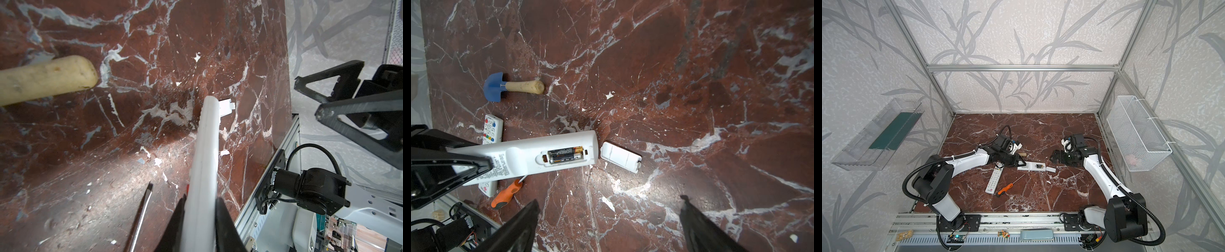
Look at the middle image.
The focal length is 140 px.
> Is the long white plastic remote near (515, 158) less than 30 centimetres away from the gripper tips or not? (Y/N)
Y
